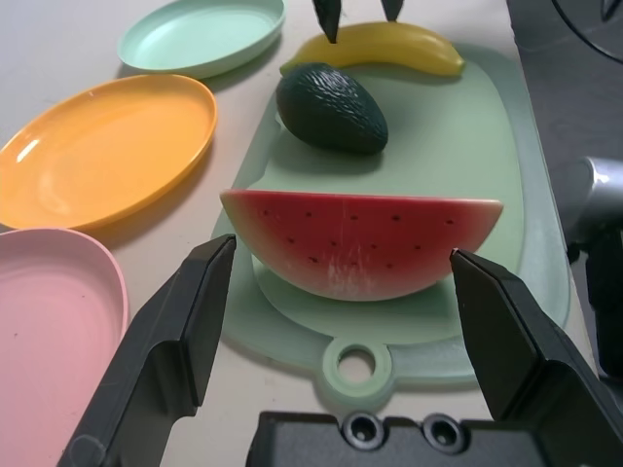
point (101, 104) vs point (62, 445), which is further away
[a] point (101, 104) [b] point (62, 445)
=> a
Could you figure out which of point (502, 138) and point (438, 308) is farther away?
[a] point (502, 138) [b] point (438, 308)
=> a
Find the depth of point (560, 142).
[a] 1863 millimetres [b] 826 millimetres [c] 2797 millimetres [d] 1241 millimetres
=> d
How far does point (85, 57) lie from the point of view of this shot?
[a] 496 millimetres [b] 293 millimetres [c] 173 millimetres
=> a
